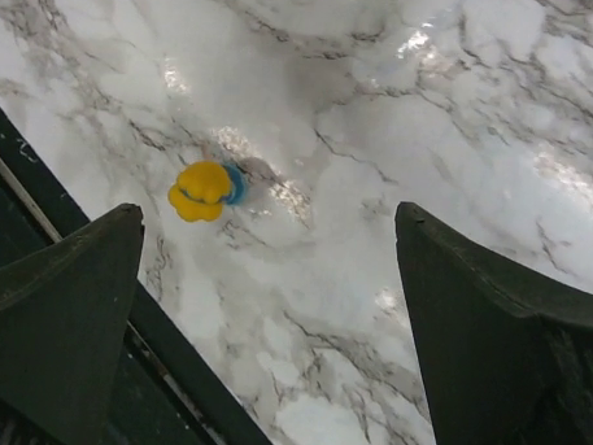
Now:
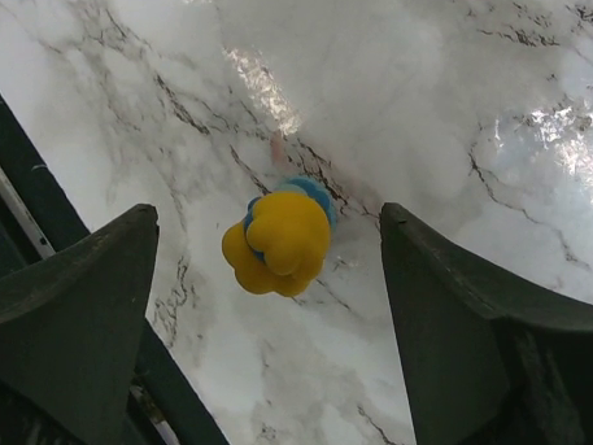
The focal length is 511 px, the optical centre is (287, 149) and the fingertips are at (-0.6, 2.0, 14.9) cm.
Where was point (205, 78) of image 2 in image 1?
[158, 116]
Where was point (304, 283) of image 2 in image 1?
[212, 206]
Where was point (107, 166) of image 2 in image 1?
[106, 185]
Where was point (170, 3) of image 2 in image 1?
[132, 76]
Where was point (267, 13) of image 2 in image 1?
[188, 71]
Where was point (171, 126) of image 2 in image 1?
[142, 150]
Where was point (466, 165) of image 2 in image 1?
[313, 135]
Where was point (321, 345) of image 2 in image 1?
[253, 274]
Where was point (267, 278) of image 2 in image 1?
[193, 206]
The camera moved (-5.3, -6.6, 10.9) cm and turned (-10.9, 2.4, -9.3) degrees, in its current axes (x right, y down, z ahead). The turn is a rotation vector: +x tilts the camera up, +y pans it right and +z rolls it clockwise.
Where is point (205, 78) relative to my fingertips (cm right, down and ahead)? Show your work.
Same point in image 1: (158, 116)
Lens distortion: small
With the camera's turn undone = (158, 116) rotated by (10.9, -2.4, 9.3) degrees = (146, -8)
Parallax in y = -8 - 78 = -86 px
Pixels from centre = -8 - 149 = -157 px
Depth = (focal length * move down - pixels from centre * move ahead) / parallax = (511 * (-6.6) - (-157) * 10.9) / (-86) = (-3372.6 - (-1711.3)) / (-86) = -1661.3 / (-86) = 19.3 cm
Right of the camera = (x - centre x) * depth / focal length = (205 - 287) * 19.3 / 511 = -3.1 cm
Down from the camera = (y - centre y) * depth / focal length = (78 - 149) * 19.3 / 511 = -2.7 cm
From the fingertips = (right, down, depth) - fingertips = (-3.1, -2.7, 19.3) - (-0.6, 2.0, 14.9) = (-2.5, -4.7, 4.4) cm
Between the fingers? no
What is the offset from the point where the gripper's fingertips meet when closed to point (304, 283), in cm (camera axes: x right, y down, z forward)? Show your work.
Same point in image 1: (212, 206)
Lens distortion: small
With the camera's turn undone = (212, 206) rotated by (10.9, -2.4, 9.3) degrees = (190, 94)
Parallax in y = 94 - 283 = -189 px
Pixels from centre = 94 - 149 = -55 px
Depth = (focal length * move down - pixels from centre * move ahead) / parallax = (511 * (-6.6) - (-55) * 10.9) / (-189) = (-3372.6 - (-599.5)) / (-189) = -2773.1 / (-189) = 14.7 cm
Right of the camera = (x - centre x) * depth / focal length = (304 - 287) * 14.7 / 511 = 0.5 cm
Down from the camera = (y - centre y) * depth / focal length = (283 - 149) * 14.7 / 511 = 3.9 cm
From the fingertips = (right, down, depth) - fingertips = (0.5, 3.9, 14.7) - (-0.6, 2.0, 14.9) = (1.1, 1.9, -0.2) cm
Between the fingers? maybe
